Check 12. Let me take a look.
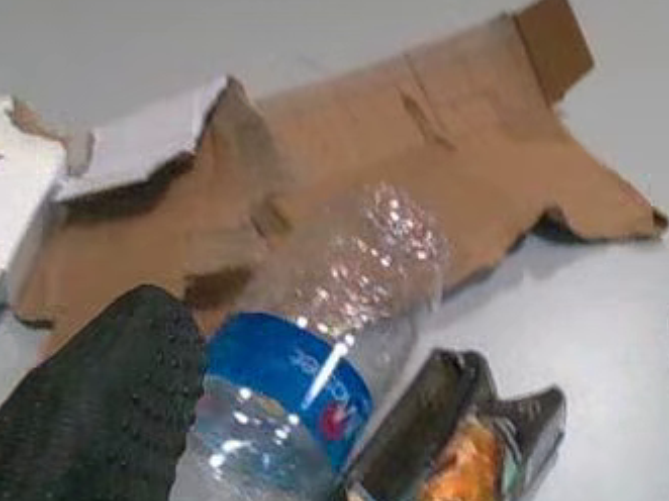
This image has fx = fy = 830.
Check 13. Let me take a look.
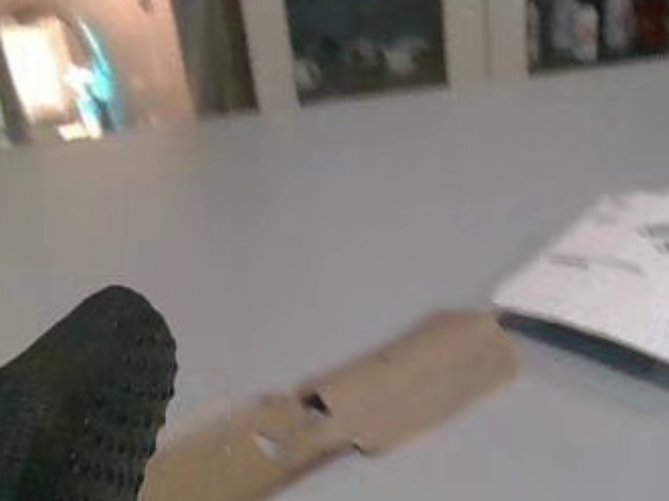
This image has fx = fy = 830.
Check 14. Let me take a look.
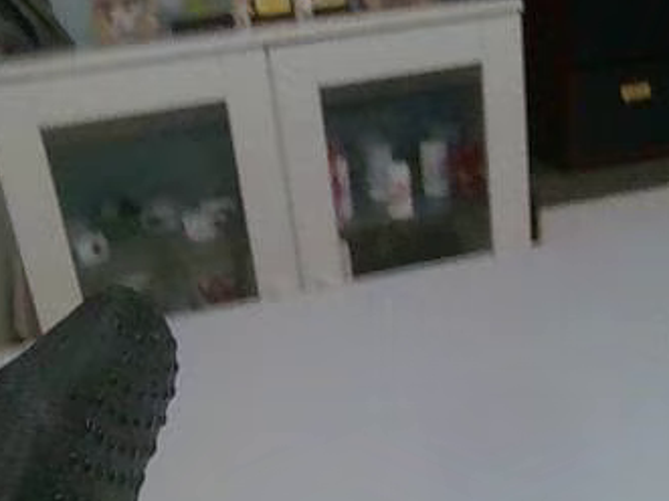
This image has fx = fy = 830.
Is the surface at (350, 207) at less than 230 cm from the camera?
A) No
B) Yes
B)
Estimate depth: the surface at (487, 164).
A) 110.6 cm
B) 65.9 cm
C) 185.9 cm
A)
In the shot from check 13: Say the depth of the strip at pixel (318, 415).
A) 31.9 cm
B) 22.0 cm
A)
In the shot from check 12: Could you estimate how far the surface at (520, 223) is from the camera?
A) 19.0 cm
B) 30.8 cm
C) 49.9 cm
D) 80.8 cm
B)
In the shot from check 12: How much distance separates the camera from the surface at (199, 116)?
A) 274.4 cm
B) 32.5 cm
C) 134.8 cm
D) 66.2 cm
B)
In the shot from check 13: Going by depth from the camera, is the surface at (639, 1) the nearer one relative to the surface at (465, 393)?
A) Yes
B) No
B)
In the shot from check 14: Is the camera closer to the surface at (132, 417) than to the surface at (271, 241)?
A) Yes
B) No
A)
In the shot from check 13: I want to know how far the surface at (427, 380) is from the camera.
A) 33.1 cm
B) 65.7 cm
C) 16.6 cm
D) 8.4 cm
A)
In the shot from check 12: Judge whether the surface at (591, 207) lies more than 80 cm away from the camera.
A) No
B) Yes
A)
